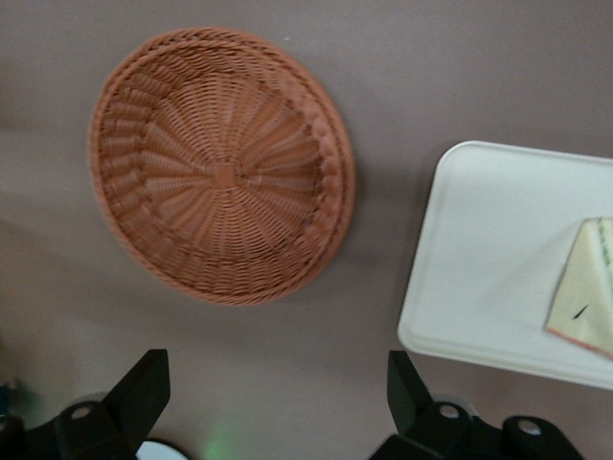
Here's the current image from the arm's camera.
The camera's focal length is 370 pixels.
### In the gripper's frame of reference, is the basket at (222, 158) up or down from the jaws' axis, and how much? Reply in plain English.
The up/down move of the end effector in its own frame that lines it up with the basket at (222, 158) is 9 centimetres up.

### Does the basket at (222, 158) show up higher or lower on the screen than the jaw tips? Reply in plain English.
The basket at (222, 158) is higher in the photo.

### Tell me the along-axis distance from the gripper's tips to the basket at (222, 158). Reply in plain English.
Along the tool axis, the basket at (222, 158) sits beyond the tool tip by 28 centimetres.

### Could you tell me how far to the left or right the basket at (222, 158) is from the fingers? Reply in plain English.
The lateral offset of the basket at (222, 158) from the gripper fingertips is 8 centimetres to the left.

